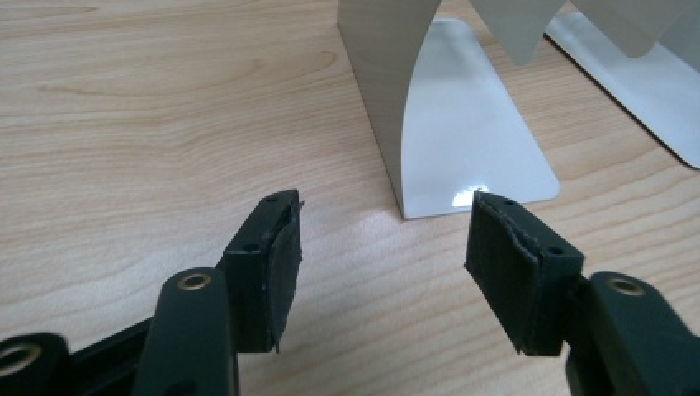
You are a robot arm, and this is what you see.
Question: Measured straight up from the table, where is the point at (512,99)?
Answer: about 0 millimetres

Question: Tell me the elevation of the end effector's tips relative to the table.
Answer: about 33 millimetres

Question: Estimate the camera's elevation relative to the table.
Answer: about 130 millimetres

